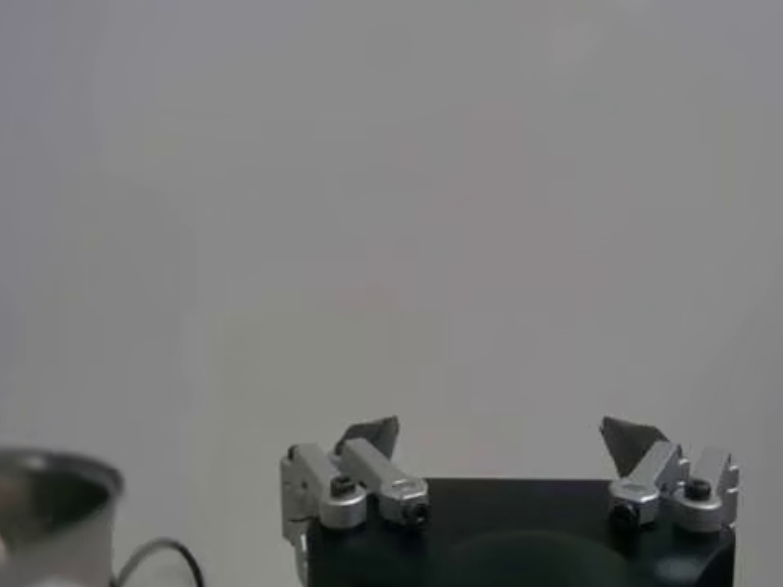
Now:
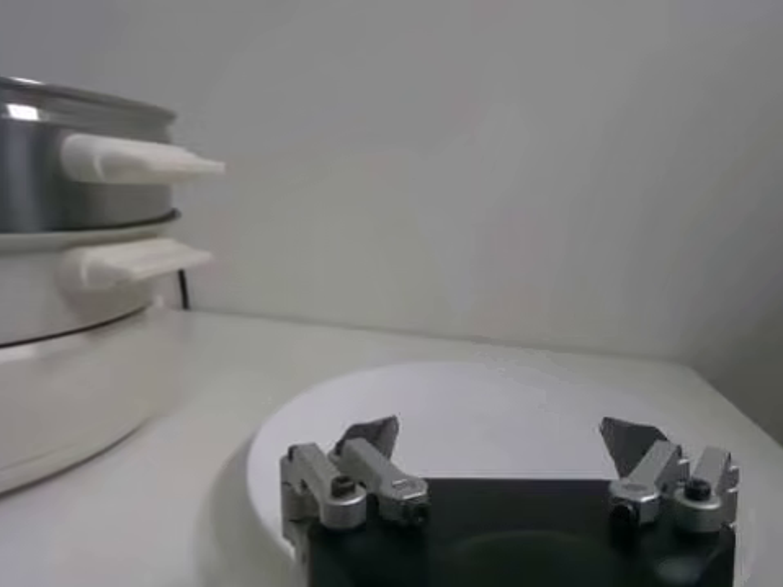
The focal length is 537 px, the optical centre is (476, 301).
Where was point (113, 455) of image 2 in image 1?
out of view
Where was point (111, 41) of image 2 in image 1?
[157, 330]
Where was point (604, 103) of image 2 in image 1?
[709, 361]
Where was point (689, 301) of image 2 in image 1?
out of view
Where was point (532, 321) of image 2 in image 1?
out of view
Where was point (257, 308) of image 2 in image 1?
out of view
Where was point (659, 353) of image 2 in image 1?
out of view
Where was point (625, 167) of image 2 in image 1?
[753, 443]
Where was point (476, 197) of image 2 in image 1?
hidden
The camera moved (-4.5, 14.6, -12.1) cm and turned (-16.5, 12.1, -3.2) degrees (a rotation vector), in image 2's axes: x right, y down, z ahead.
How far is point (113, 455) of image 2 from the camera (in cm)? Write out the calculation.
Match in image 1: out of view, so can't triangulate
Estimated depth ≈ 34.4 cm
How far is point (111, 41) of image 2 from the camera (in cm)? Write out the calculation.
Match in image 1: (157, 330)
Lens distortion: small
With the camera's turn undone = (157, 330) rotated by (16.5, -12.1, 3.2) degrees = (-34, 138)
Parallax in x = -34 - 111 = -145 px
Pixels from centre = -34 - 476 = -510 px
Depth = (focal length · move right - pixels from centre · move ahead) / parallax = (537 · (-4.5) - (-510) · (-12.1)) / (-145) = (-2416.5 - 6171) / (-145) = -8587.5 / (-145) = 59.2 cm
